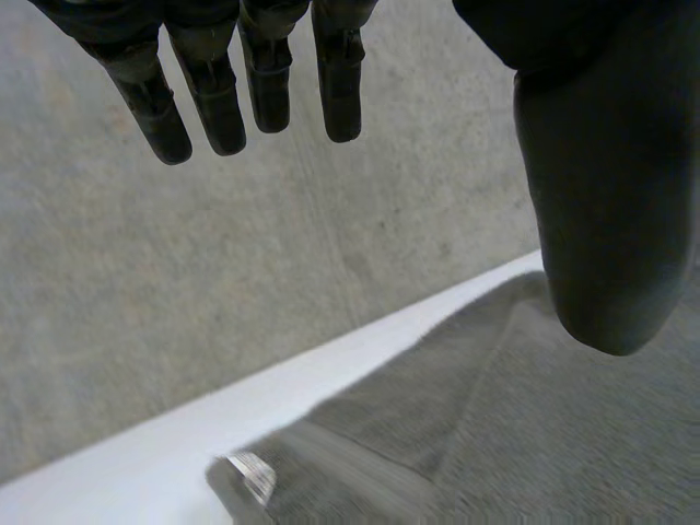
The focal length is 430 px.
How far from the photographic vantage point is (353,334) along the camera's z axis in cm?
70.4

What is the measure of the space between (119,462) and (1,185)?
370 mm

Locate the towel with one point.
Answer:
[525,439]

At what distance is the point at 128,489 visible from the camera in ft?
1.405

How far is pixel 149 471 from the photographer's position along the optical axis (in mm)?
451

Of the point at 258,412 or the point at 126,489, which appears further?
the point at 258,412

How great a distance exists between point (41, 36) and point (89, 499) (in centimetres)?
55.9

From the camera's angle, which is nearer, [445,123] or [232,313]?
[232,313]

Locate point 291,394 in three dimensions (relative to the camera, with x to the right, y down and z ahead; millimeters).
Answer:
(-75, 161, 538)

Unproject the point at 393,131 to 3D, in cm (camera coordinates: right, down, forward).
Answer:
(7.4, -23.7, 75.6)

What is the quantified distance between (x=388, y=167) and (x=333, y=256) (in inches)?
7.40

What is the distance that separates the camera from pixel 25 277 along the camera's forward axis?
54.0 centimetres

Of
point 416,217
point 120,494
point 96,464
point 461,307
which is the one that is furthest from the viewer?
point 416,217

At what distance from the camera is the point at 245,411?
20.79 inches

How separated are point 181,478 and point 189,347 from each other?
23.0 cm

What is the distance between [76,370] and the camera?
22.13 inches

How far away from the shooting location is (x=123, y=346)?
0.585 meters

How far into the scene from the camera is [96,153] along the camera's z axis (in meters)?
0.571
